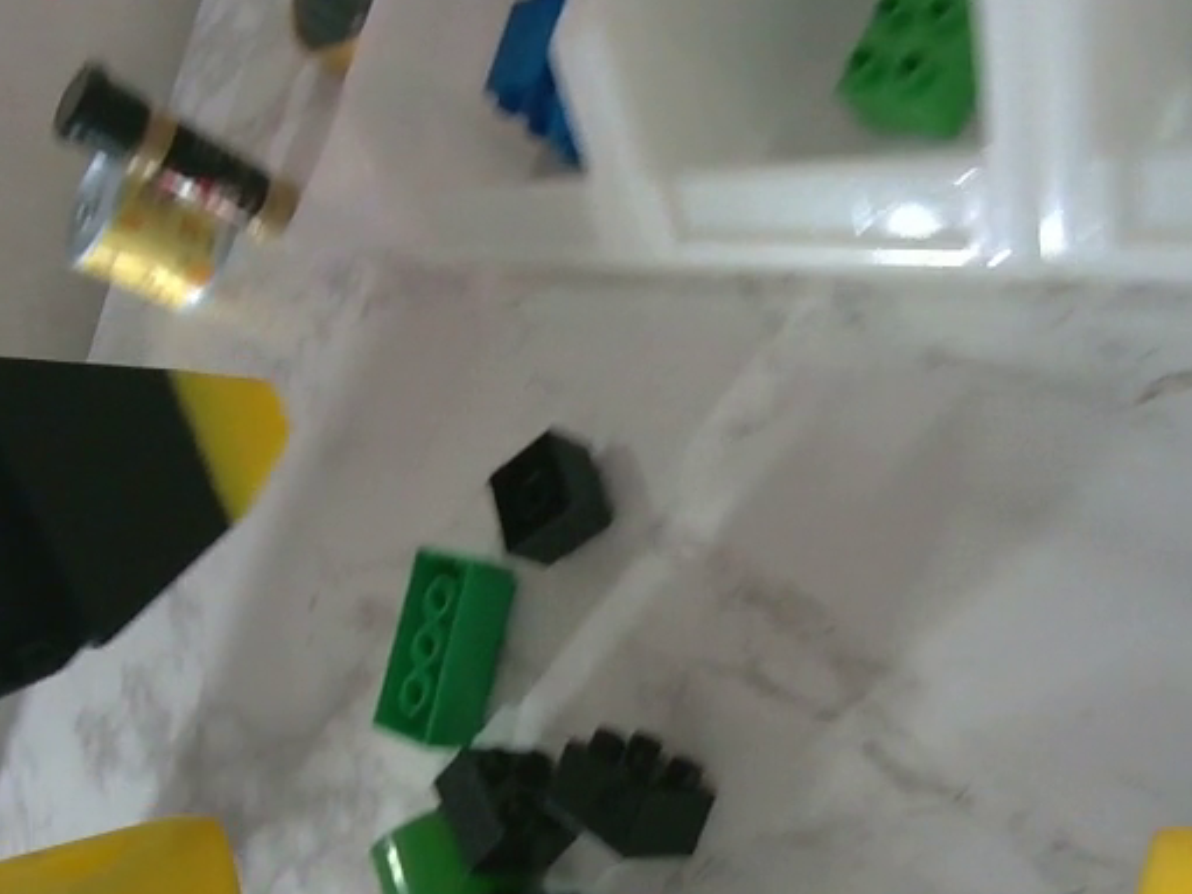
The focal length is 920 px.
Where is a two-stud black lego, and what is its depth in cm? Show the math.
Position in the image: (554, 507)
Endpoints: (502, 530), (595, 468)
Span in the image = sqrt((595 - 502)^2 + (530 - 468)^2) = 112 px
Actual span: about 3.6 cm
Distance from the camera = focal length * actual span / span in the image = 920 * 3.6 / 112 = 29.6 cm
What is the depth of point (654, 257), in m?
0.274
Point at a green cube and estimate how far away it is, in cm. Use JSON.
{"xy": [430, 888], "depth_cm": 27.3}
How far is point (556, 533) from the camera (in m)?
0.288
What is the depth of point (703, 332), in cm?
29.6
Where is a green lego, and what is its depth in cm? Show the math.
Position in the image: (456, 612)
Endpoints: (422, 743), (471, 561)
Span in the image = sqrt((471 - 422)^2 + (743 - 561)^2) = 188 px
Actual span: about 6.3 cm
Distance from the camera = focal length * actual span / span in the image = 920 * 6.3 / 188 = 30.8 cm
